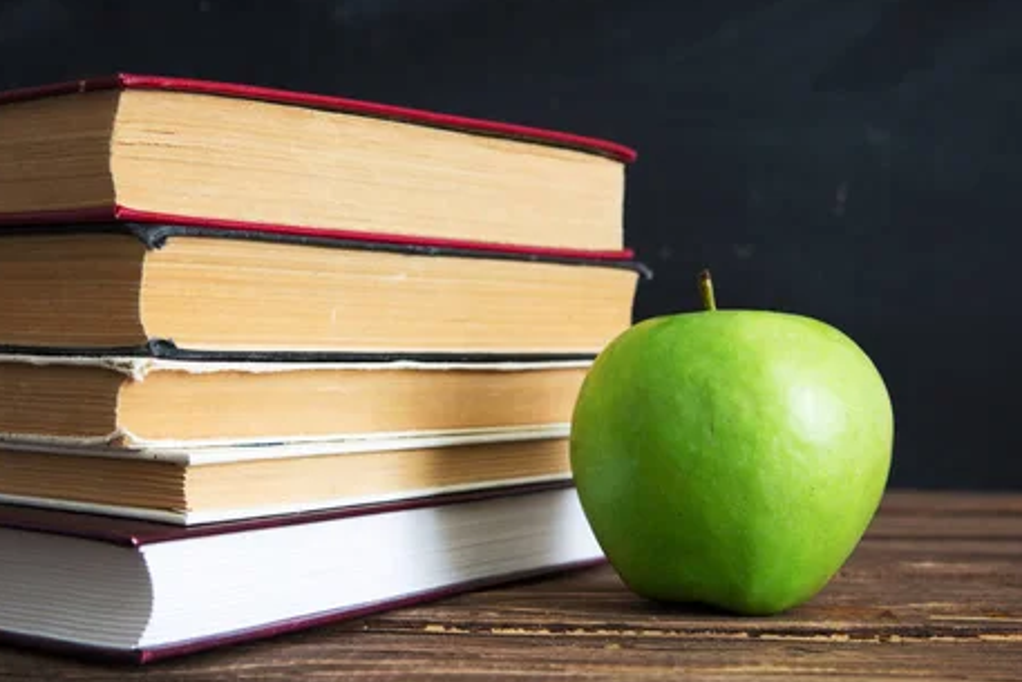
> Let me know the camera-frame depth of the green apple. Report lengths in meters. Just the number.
0.564
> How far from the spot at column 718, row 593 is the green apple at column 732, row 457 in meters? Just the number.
0.038
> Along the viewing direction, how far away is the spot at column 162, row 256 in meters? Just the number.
0.526
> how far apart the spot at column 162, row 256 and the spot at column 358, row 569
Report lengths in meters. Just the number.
0.096
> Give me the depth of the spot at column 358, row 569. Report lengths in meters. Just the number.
0.568
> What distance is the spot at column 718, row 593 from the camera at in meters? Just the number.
0.579
